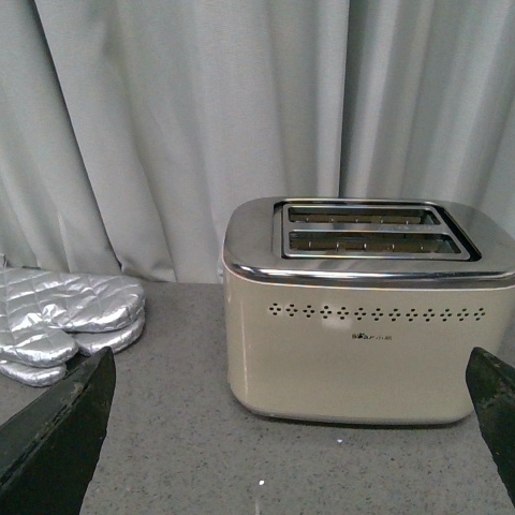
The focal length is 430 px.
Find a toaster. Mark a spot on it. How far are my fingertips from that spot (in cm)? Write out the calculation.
Where the fingertips would meet: pixel (280, 358), depth ≈ 10.0 cm
Toaster: pixel (362, 303), depth ≈ 32.5 cm
Forward = object depth - fingertip depth = 32.5 - 10.0 = 22.5 cm
Right of the fingertips ≈ 8.0 cm
Down from the fingertips ≈ 0.8 cm
Straight-line distance = √(forward² + right² + down²) = √(22.5² + 8.0² + 0.8²) = 23.9 cm
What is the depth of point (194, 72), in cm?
48.1
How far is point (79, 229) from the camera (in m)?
0.589
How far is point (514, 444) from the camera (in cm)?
8.3
